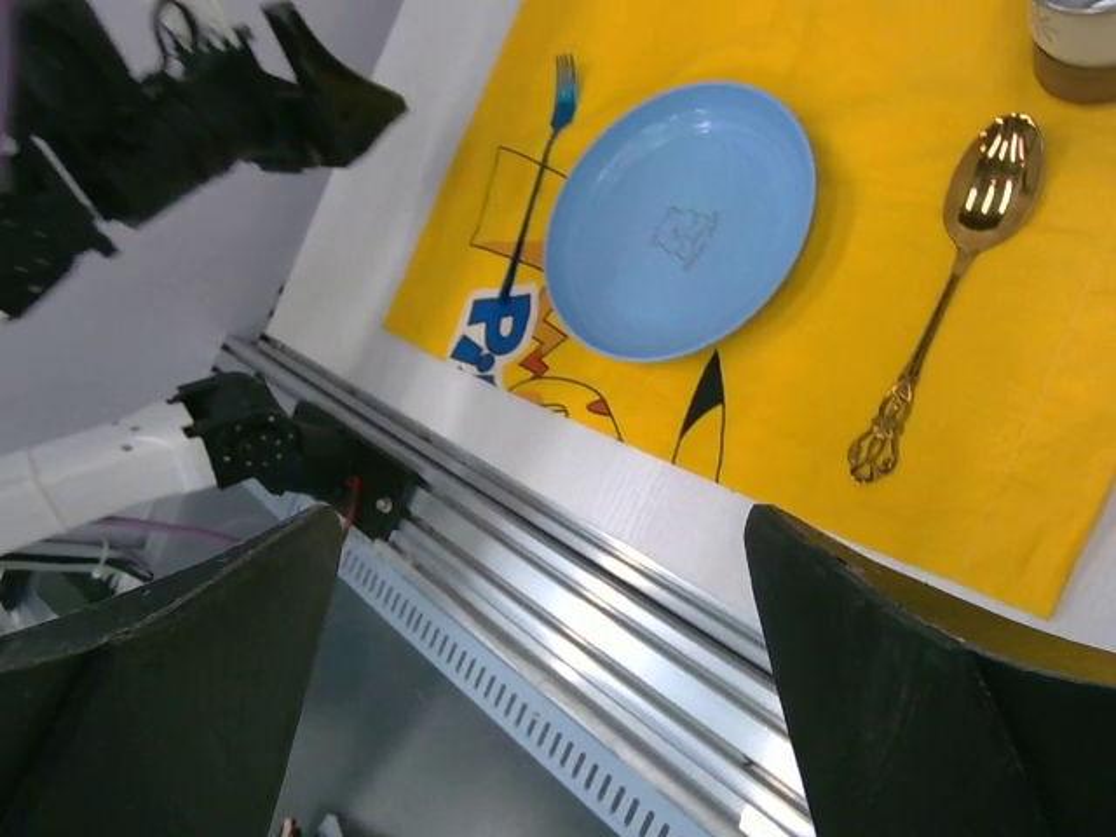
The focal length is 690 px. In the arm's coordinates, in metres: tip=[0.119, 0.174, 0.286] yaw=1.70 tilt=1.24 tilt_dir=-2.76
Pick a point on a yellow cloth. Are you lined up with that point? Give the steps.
Yellow cloth: pixel (989, 504)
Going straight down, the gripper lands at: (840, 581)
Offset right in the image: about 0.076 m
Offset up in the image: about 0.034 m
Image right, in the arm's axes = (cos(yaw), sin(yaw)) = (cos(1.70), sin(1.70)) = (-0.129, 0.992)
Image up, in the arm's axes = (-sin(yaw), cos(yaw)) = (-0.992, -0.129)
Move = offset right * image right + offset up * image up = 0.076 * (-0.129, 0.992) + 0.034 * (-0.992, -0.129) = (-0.044, 0.071) m
New position = tip + move = (0.119, 0.174) + (-0.044, 0.071) = (0.075, 0.245) m
Distance to move = sqrt((-0.044)^2 + 0.071^2) = 0.084 m
Lined up (within 0.02 m)? 0.084 >= 0.02, so no
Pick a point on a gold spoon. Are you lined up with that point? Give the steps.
Gold spoon: pixel (998, 178)
Going straight down, the gripper lands at: (840, 581)
Offset right in the image: about 0.105 m
Offset up in the image: about 0.196 m
Image right, in the arm's axes = (cos(yaw), sin(yaw)) = (cos(1.70), sin(1.70)) = (-0.129, 0.992)
Image up, in the arm's axes = (-sin(yaw), cos(yaw)) = (-0.992, -0.129)
Move = offset right * image right + offset up * image up = 0.105 * (-0.129, 0.992) + 0.196 * (-0.992, -0.129) = (-0.208, 0.079) m
New position = tip + move = (0.119, 0.174) + (-0.208, 0.079) = (-0.089, 0.253) m
Distance to move = sqrt((-0.208)^2 + 0.079^2) = 0.222 m
Lined up (within 0.02 m)? 0.222 >= 0.02, so no
